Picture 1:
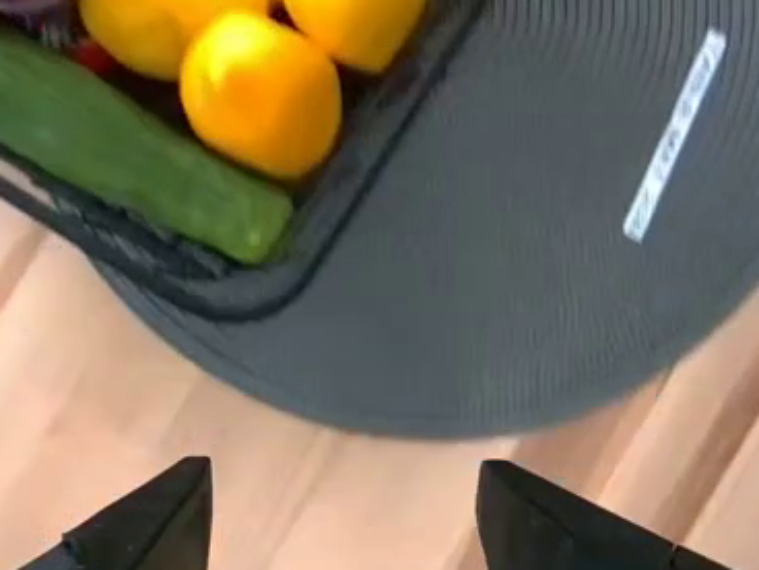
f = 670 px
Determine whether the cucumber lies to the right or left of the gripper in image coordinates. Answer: left
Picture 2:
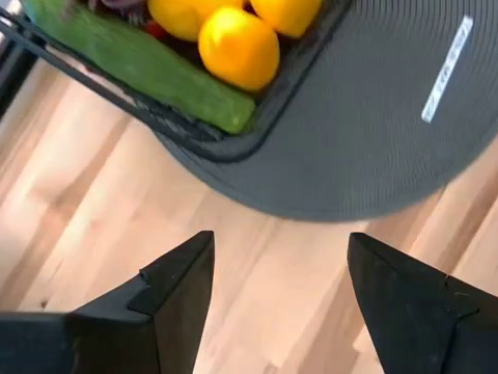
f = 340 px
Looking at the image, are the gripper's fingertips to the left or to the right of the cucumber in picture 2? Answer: right
